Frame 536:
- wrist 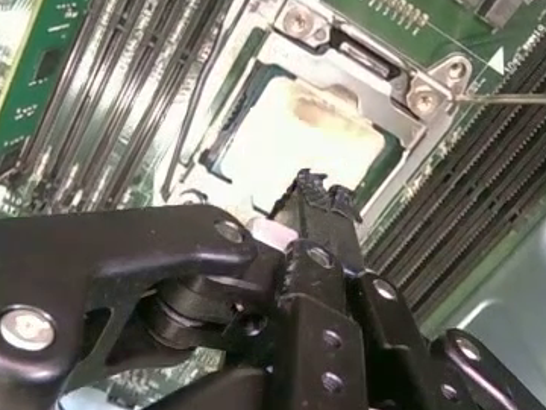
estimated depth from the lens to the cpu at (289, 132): 0.193 m
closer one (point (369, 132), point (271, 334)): point (271, 334)
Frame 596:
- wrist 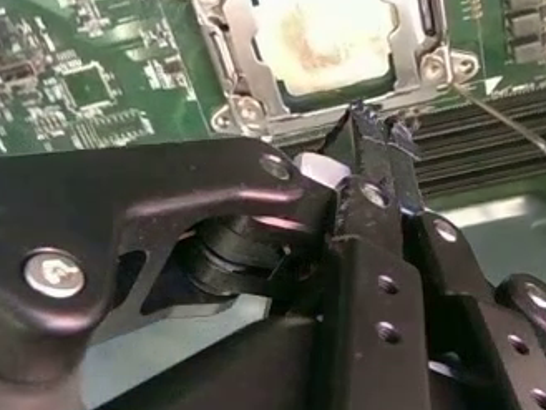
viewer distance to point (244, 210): 0.106 m
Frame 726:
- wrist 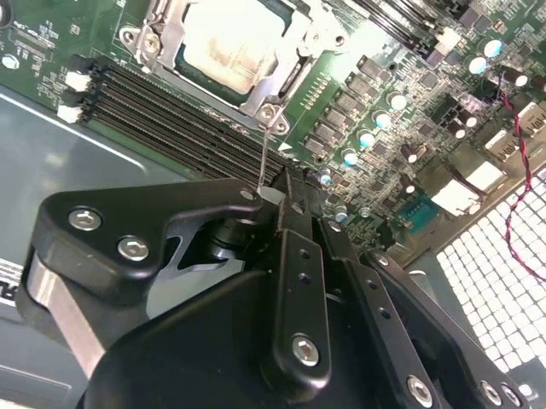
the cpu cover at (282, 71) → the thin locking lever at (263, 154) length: 0.050 m
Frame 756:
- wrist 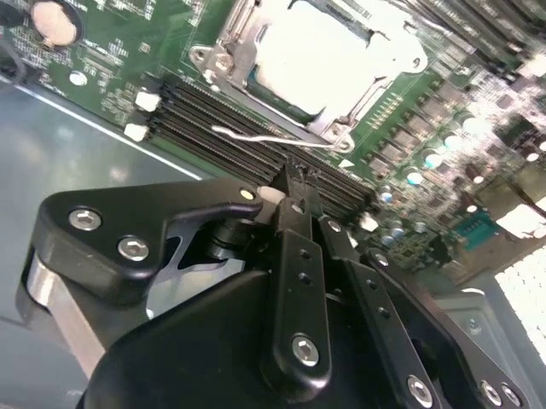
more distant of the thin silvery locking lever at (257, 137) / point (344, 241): the thin silvery locking lever at (257, 137)
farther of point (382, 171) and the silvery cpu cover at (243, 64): point (382, 171)
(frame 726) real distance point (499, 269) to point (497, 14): 0.125 m
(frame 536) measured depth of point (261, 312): 0.113 m
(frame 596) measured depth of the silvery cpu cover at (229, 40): 0.231 m
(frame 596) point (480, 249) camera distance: 0.258 m
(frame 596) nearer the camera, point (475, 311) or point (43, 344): point (43, 344)
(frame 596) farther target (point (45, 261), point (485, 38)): point (485, 38)
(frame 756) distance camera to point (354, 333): 0.081 m
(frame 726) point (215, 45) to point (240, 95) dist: 0.028 m
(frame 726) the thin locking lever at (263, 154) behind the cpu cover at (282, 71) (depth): 0.030 m
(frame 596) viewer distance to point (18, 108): 0.258 m
